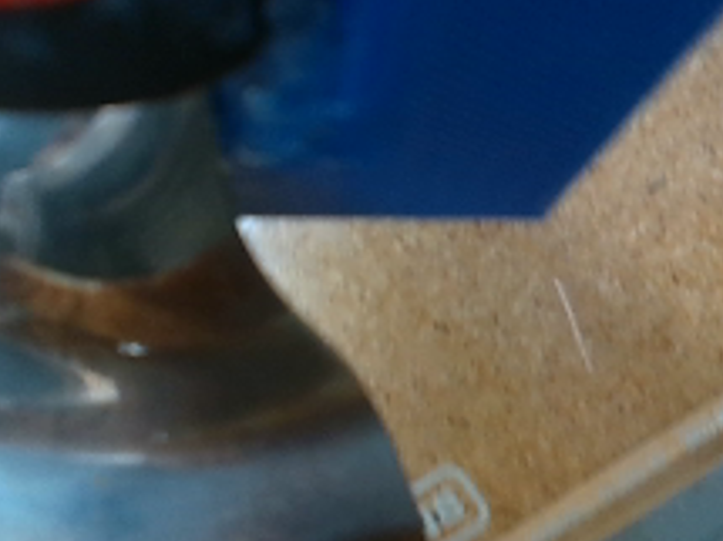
The camera sees point (600, 398) at a depth of 22 cm.
Point (627, 220) is at a depth of 21 cm.
Depth-wise, of point (583, 525) and point (667, 166), the nearer is point (583, 525).
The depth of point (485, 344) is 22 cm.
Seen from the camera, point (627, 179) lies at a depth of 21 cm.
The z-distance from the camera to point (391, 347) is 22 cm.
Going straight from point (485, 344) to point (627, 220) covers 4 cm.
